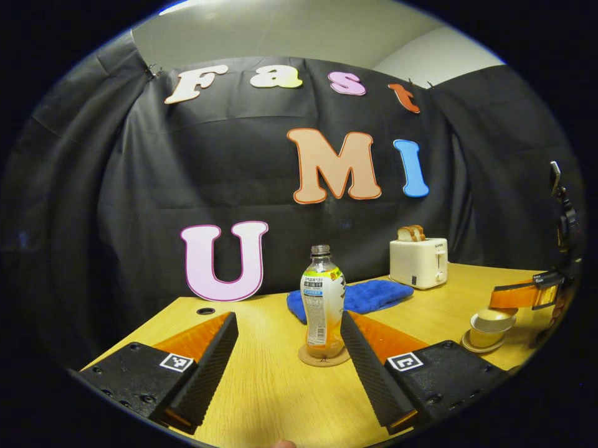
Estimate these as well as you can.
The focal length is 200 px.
- What is the depth value of the point at (x=271, y=203), in meters?
- The point at (x=271, y=203) sits about 0.625 meters away.
- How far away does the point at (x=193, y=354) sit from the point where this was shot, in meters?
- Its depth is about 0.070 meters.
- how far the point at (x=268, y=193) from the point at (x=432, y=155)
Measure in meters.
- It comes to 0.853 meters.
- If I'm looking through this camera, how far away is the point at (x=298, y=359), in meters?
- It's roughly 0.248 meters from the lens.
- Which one is more distant from the lens: the point at (x=432, y=155) or the point at (x=189, y=282)?
- The point at (x=432, y=155), I'd say.
- The point at (x=139, y=181) closer than 0.41 meters to the lens? Yes or no?
- No
- Kindly provide the distance between the point at (x=189, y=282) and the point at (x=193, y=354). Measure in meters.
- I'd say 0.589 meters.
- Depth estimate for the point at (x=268, y=193), please. Measure in meters.
- 0.625 meters, roughly.
